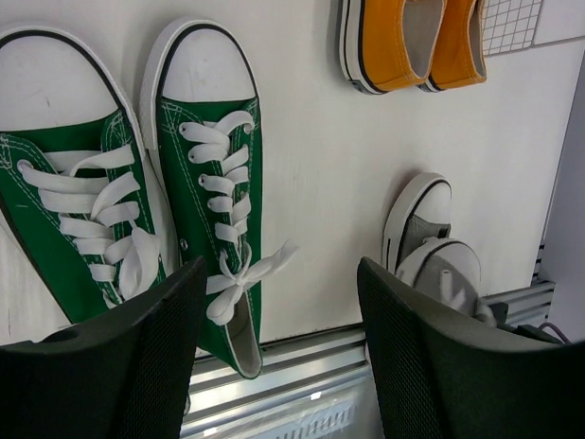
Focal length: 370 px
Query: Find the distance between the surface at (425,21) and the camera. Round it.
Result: about 32 cm
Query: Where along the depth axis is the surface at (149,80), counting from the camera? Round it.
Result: about 24 cm
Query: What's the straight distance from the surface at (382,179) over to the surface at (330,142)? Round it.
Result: about 9 cm
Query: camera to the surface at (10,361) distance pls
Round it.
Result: about 5 cm
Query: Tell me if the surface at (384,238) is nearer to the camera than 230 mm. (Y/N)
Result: N
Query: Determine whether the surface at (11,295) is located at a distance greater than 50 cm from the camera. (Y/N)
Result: N
